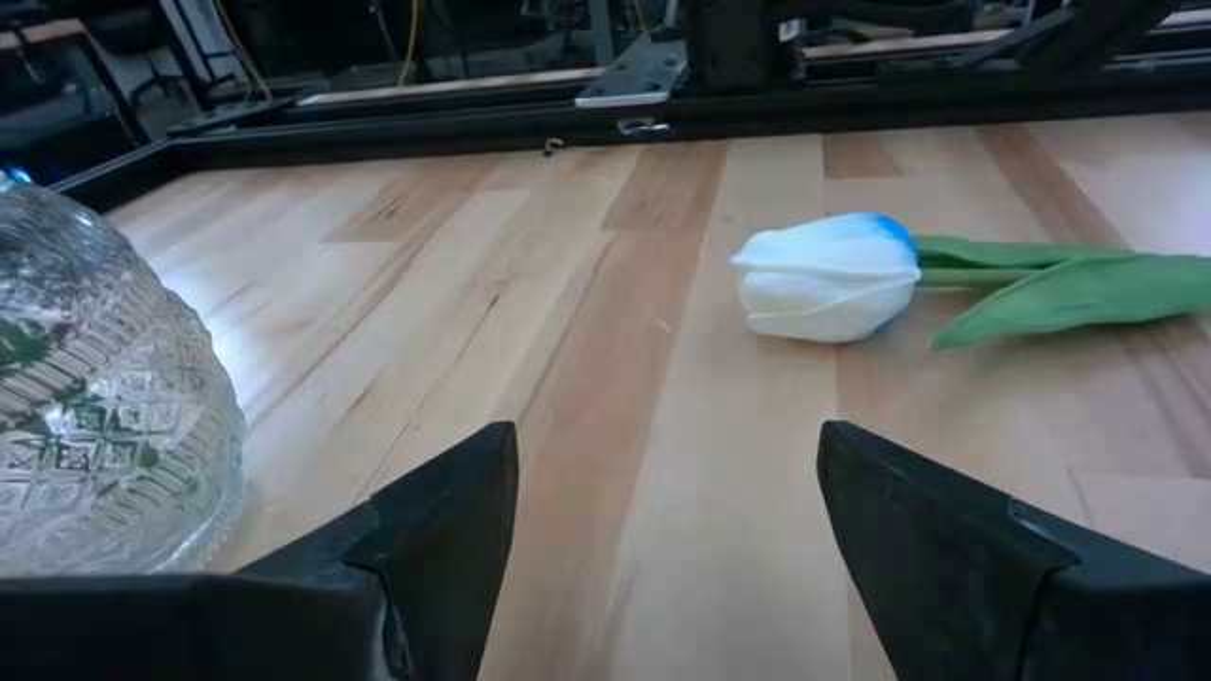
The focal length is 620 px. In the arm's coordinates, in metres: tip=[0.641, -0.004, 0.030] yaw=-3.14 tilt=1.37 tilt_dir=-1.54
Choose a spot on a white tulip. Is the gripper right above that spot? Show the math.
White tulip: at (829, 273)
Spot straight below the gripper: (677, 544)
Offset right in the picture ≈ 0.044 m
Offset up in the picture ≈ 0.053 m
Picture right, in the arm's axes = (cos(yaw), sin(yaw)) = (cos(-3.14), sin(-3.14)) = (-1.000, -0.002)
Picture up, in the arm's axes = (-sin(yaw), cos(yaw)) = (0.002, -1.000)
Move = offset right · picture right + offset up · picture up = 0.044 · (-1.000, -0.002) + 0.053 · (0.002, -1.000) = (-0.044, -0.053) m
Target = tip + move = (0.641, -0.004) + (-0.044, -0.053) = (0.597, -0.057) m
Length of the move = √((-0.044)² + (-0.053)²) = 0.069 m
Lined up (within 0.02 m)? 0.069 ≥ 0.02, so no
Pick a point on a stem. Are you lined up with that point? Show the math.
Stem: at (935, 277)
Spot straight below the gripper: (677, 544)
Offset right in the picture ≈ 0.080 m
Offset up in the picture ≈ 0.074 m
Picture right, in the arm's axes = (cos(yaw), sin(yaw)) = (cos(-3.14), sin(-3.14)) = (-1.000, -0.002)
Picture up, in the arm's axes = (-sin(yaw), cos(yaw)) = (0.002, -1.000)
Move = offset right · picture right + offset up · picture up = 0.080 · (-1.000, -0.002) + 0.074 · (0.002, -1.000) = (-0.080, -0.074) m
Target = tip + move = (0.641, -0.004) + (-0.080, -0.074) = (0.561, -0.078) m
Length of the move = √((-0.080)² + (-0.074)²) = 0.109 m
Lined up (within 0.02 m)? 0.109 ≥ 0.02, so no
